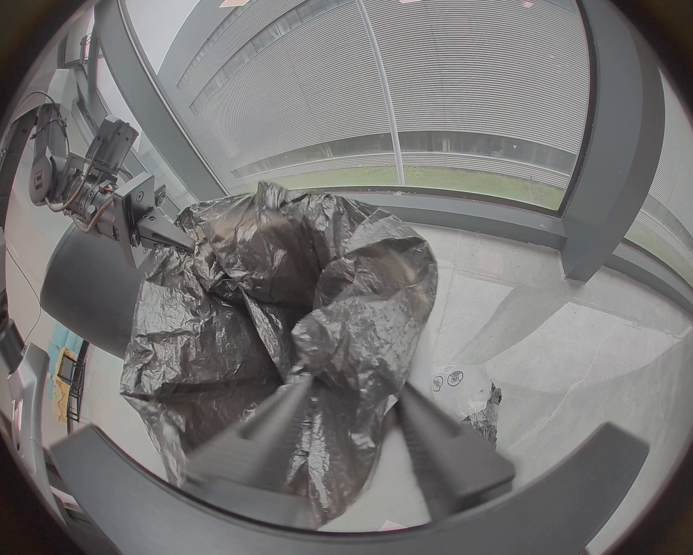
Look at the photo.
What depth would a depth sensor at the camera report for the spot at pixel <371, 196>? About 0.493m.
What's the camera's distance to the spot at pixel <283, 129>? 0.460m, roughly.
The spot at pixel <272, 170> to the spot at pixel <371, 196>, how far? 0.411m
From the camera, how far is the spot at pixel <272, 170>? It's about 0.618m away.
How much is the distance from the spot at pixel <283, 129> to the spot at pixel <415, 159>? My estimate is 0.399m.
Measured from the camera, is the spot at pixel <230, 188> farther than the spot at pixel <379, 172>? yes
